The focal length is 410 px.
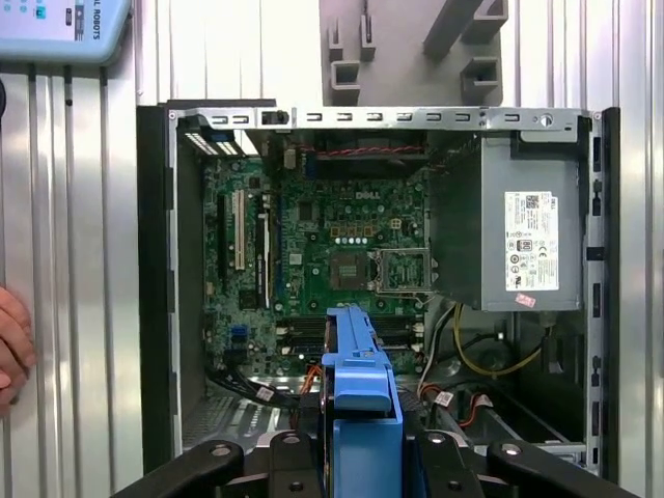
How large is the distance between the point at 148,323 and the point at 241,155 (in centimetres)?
21.9

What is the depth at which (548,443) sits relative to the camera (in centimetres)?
32.1

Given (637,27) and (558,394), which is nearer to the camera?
(558,394)

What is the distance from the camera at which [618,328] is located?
12.10 inches

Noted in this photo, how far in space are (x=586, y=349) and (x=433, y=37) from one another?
0.340 meters

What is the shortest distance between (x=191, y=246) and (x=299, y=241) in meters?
0.118

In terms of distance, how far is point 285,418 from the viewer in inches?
15.51

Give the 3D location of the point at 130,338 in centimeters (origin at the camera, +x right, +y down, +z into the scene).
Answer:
(-23.0, 9.8, 47.2)

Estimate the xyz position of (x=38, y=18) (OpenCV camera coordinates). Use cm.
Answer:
(-30.7, -24.9, 43.1)

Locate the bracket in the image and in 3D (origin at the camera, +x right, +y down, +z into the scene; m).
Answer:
[362,383], at (0.011, 0.042, 0.133)

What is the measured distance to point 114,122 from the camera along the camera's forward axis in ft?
1.536

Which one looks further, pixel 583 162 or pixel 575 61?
pixel 575 61

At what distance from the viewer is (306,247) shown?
0.457m

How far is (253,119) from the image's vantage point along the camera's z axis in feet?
0.977

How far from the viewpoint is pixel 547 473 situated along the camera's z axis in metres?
0.100

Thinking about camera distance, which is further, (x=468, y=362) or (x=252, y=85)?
(x=252, y=85)

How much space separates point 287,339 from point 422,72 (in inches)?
13.32

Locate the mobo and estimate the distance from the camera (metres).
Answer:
(333, 259), 0.457 metres

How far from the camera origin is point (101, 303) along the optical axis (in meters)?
0.471
